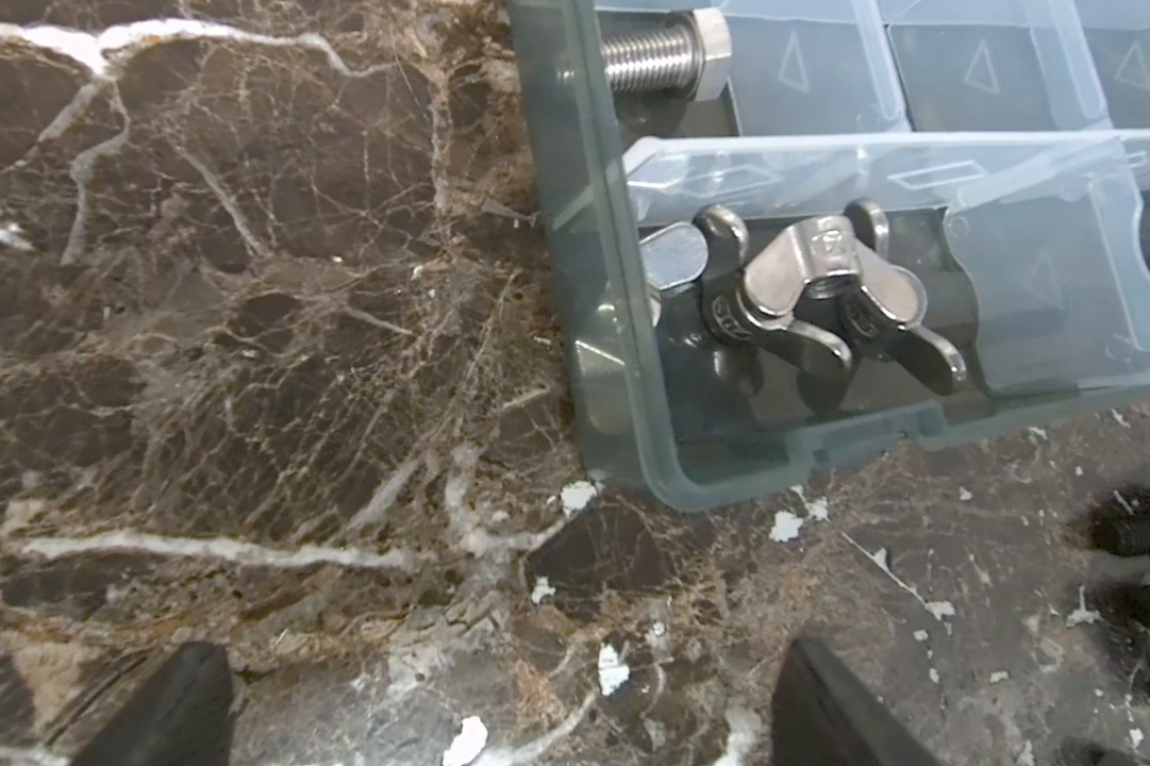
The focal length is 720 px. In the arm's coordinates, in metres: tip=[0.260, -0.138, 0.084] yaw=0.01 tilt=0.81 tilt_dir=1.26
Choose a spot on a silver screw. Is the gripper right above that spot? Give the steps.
Silver screw: at (672, 55)
Spot straight below the gripper: (394, 607)
Gap right in the picture ≈ 0.069 m
Gap up in the picture ≈ 0.133 m
Picture right, in the arm's axes = (cos(yaw), sin(yaw)) = (cos(0.01), sin(0.01)) = (1.000, 0.010)
Picture up, in the arm's axes = (-sin(yaw), cos(yaw)) = (-0.010, 1.000)
Move = gap right · picture right + gap up · picture up = 0.069 · (1.000, 0.010) + 0.133 · (-0.010, 1.000) = (0.068, 0.134) m
Goal = tip + move = (0.260, -0.138) + (0.068, 0.134) = (0.328, -0.004) m
Length of the move = √(0.068² + 0.134²) = 0.150 m
Lined up (within 0.02 m)? 0.150 ≥ 0.02, so no
